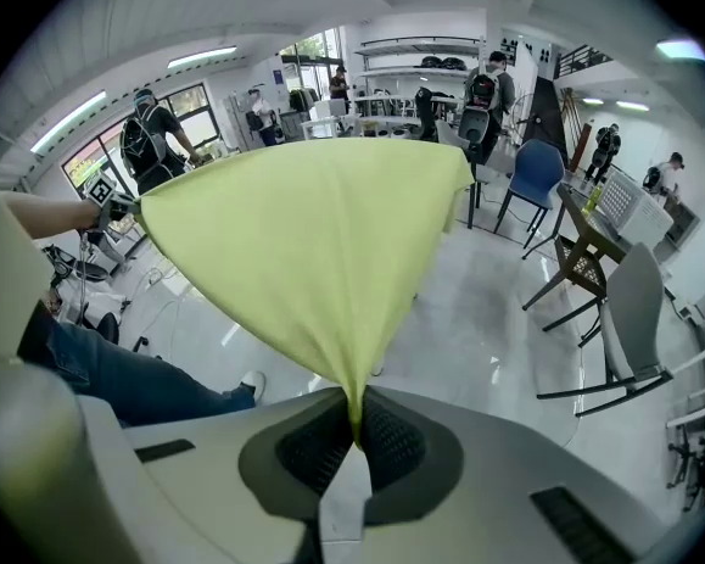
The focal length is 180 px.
Question: whats closer to the camera the surface at (501,329) or the surface at (486,296)
Answer in JSON.
Answer: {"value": "surface at (501,329)"}

Question: whats closer to the camera the surface at (468,144) or the surface at (255,353)
Answer in JSON.
Answer: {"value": "surface at (255,353)"}

Question: whats closer to the camera the surface at (477,344) or the surface at (199,345)
Answer in JSON.
Answer: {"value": "surface at (477,344)"}

